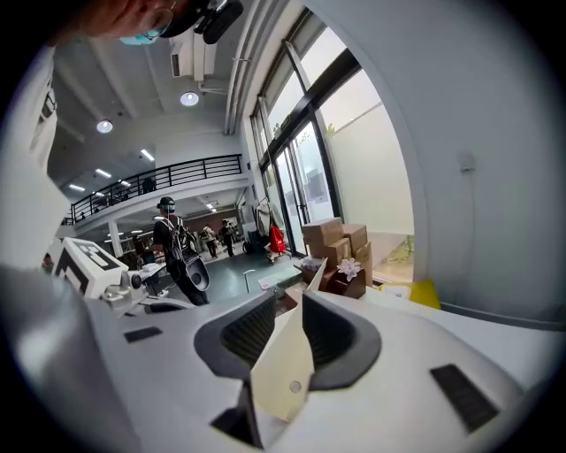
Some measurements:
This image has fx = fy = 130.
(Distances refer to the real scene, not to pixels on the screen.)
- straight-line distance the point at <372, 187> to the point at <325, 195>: 0.7 meters
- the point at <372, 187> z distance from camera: 1.2 meters
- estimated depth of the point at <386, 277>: 1.3 meters
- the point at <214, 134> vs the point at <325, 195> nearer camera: The point at <325, 195>
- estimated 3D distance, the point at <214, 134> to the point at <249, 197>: 3.1 meters
